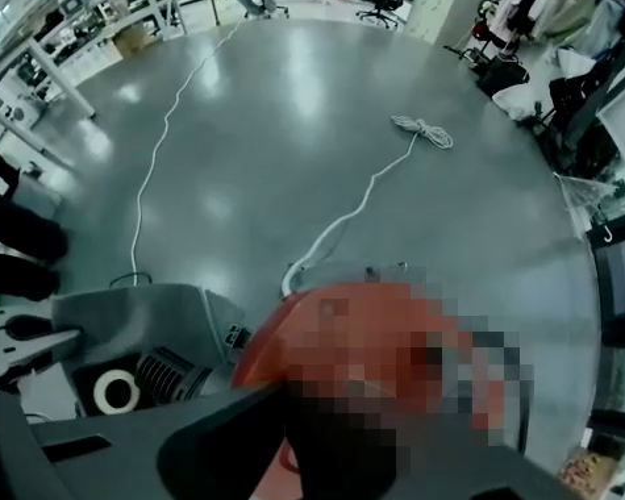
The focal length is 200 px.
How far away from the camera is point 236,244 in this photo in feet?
1.858

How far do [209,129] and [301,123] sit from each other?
369mm

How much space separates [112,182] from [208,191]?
491 mm

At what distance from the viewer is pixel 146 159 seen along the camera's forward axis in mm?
629

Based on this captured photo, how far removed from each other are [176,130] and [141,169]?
0.224m

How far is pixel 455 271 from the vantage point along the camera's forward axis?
633mm

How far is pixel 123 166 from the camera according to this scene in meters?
0.611

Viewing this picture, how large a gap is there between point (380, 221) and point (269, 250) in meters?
0.367

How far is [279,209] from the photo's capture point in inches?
24.22

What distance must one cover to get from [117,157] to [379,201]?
1.116m

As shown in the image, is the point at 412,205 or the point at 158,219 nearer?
the point at 158,219

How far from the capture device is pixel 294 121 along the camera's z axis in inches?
29.27

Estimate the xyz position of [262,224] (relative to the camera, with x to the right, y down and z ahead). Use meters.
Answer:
(-0.150, -0.080, 0.594)

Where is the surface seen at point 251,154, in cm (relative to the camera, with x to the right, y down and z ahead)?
(-20.7, -34.8, 67.1)

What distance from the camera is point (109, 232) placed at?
52.4 centimetres

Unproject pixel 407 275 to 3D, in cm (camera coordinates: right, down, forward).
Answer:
(29.6, 7.4, 59.9)

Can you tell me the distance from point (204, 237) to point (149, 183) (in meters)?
0.357

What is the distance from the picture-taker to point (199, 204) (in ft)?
1.942

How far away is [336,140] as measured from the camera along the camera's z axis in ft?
2.401

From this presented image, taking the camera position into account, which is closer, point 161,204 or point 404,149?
point 161,204
